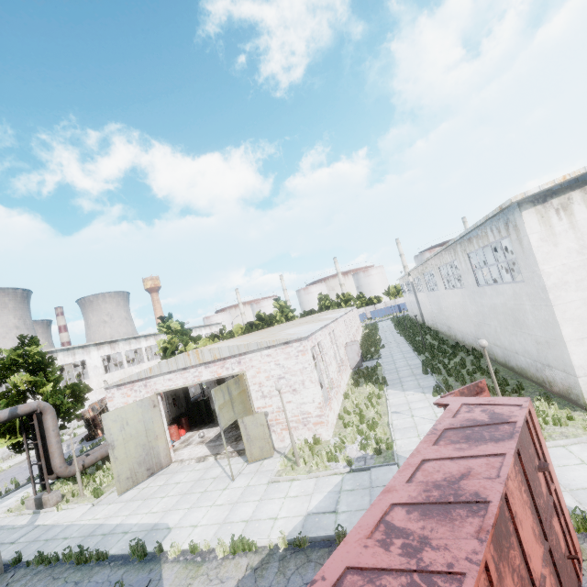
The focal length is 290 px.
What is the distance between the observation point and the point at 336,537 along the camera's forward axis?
7.53 metres

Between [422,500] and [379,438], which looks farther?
[379,438]

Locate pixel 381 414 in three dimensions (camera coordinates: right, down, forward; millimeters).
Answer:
(4411, 6074, 14781)

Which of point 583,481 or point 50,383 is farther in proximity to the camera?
point 50,383

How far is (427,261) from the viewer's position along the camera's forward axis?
28828 millimetres

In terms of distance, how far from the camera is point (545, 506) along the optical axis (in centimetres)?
500

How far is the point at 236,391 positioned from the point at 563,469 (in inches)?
468

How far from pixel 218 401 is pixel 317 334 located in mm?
7188

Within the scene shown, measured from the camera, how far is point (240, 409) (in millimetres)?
14086

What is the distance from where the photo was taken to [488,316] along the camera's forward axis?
56.6 feet

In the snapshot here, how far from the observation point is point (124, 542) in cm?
1028

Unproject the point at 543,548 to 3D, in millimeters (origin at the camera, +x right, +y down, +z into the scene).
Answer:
(3756, 3838, 4410)

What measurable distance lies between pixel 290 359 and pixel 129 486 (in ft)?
32.6

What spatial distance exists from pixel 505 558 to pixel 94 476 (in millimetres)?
20482

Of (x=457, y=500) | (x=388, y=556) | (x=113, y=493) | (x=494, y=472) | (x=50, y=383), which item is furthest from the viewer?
(x=50, y=383)

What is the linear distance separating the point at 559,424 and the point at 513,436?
7.90 meters

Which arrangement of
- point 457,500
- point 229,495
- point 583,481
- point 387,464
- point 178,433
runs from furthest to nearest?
1. point 178,433
2. point 229,495
3. point 387,464
4. point 583,481
5. point 457,500

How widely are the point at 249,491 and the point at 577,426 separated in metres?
11.8

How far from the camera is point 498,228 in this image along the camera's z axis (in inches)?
512

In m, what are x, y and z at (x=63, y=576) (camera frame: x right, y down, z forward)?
(-7.33, 9.02, 9.36)

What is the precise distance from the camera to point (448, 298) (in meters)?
25.3

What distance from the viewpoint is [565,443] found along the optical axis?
29.8 ft

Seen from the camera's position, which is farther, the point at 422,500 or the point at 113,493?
the point at 113,493
